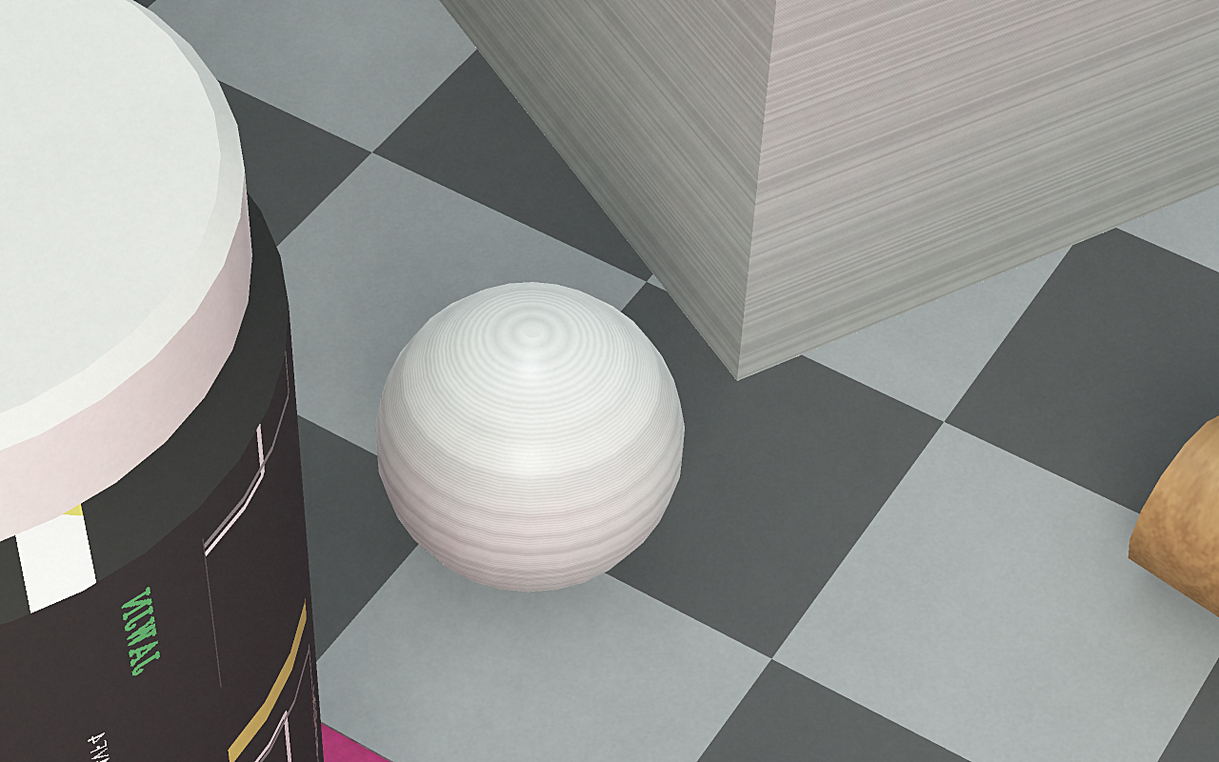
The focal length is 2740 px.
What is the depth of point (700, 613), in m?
0.388
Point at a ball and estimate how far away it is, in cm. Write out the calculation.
Pixel: (529, 436)
Endpoints: (391, 368), (667, 505)
Size in the image = sqrt((667 - 391)**2 + (505 - 368)**2) = 308 px
Physical size ~ 4.2 cm
Depth = focal length * physical size / size in the image = 2740 * 4.2 / 308 = 37.4 cm
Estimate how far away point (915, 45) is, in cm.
38.3
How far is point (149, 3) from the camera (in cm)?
47.1
